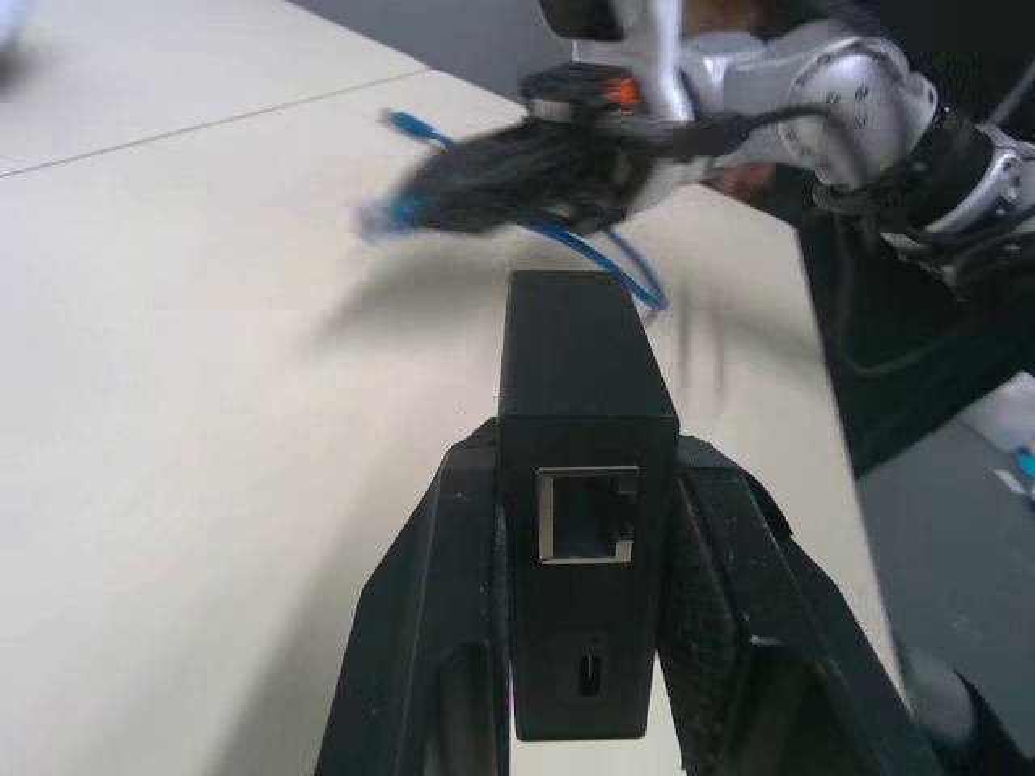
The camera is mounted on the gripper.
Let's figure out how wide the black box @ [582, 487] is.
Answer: 1.9 centimetres
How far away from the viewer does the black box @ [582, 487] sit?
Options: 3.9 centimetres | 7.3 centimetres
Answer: 7.3 centimetres
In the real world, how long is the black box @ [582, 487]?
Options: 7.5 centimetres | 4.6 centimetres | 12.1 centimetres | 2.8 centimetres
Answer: 7.5 centimetres
